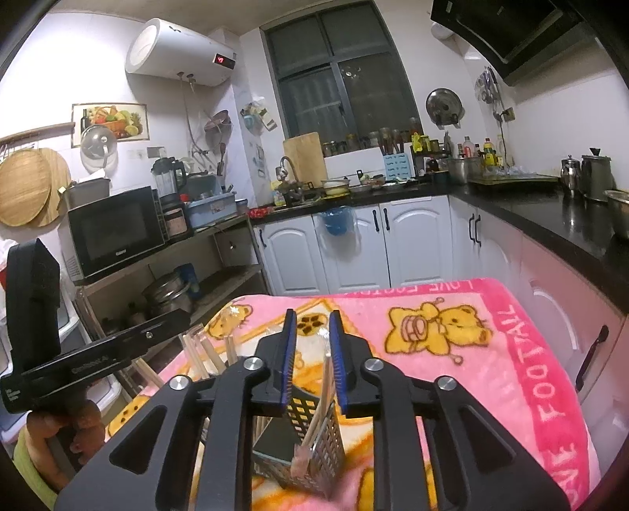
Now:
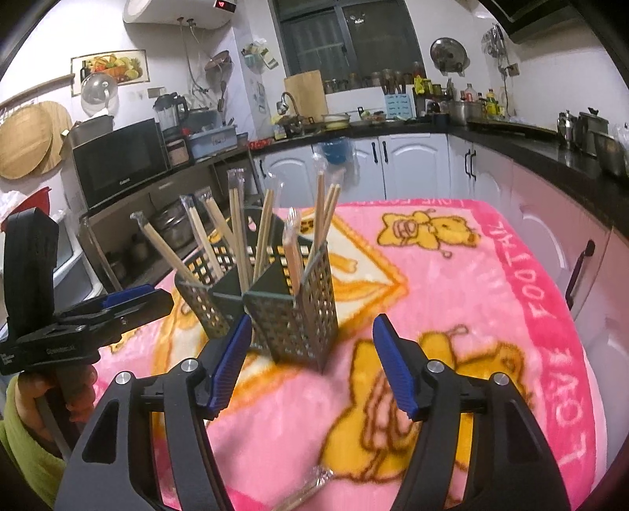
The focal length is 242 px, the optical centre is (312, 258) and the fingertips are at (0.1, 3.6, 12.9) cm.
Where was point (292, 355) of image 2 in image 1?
[299, 486]
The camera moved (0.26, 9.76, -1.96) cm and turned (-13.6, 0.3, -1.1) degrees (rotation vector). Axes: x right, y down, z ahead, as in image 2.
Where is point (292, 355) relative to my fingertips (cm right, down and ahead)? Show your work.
In image 1: (299, 486)
Lens distortion: too large to triangulate
Depth by eye ≈ 25.1 cm
Right of the camera ≈ -2.2 cm
Down from the camera ≈ 10.7 cm
From the fingertips = (right, down, depth) - fingertips = (-2.2, 10.7, 25.1) - (0.1, 3.6, 12.9) = (-2.3, 7.1, 12.2) cm
Between the fingers? no
